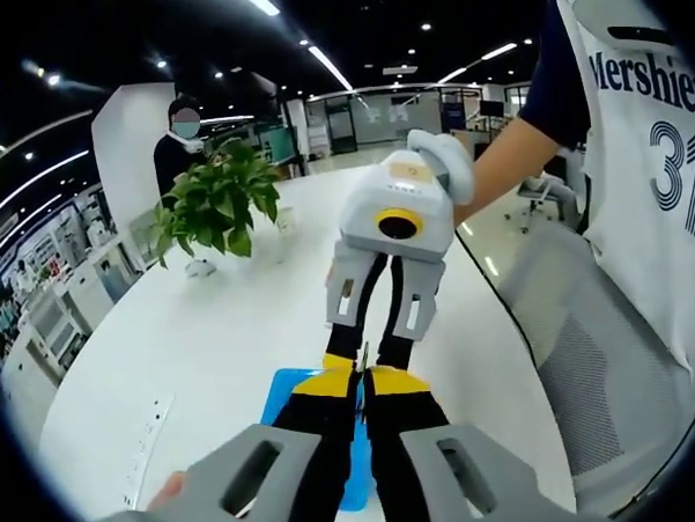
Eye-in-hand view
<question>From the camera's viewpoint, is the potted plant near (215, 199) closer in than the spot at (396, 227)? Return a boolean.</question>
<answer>False</answer>
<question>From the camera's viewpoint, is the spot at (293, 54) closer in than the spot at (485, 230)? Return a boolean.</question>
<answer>False</answer>
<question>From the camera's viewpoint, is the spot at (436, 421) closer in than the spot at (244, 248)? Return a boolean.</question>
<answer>True</answer>
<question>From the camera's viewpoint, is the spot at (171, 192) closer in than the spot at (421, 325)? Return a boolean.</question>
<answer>False</answer>
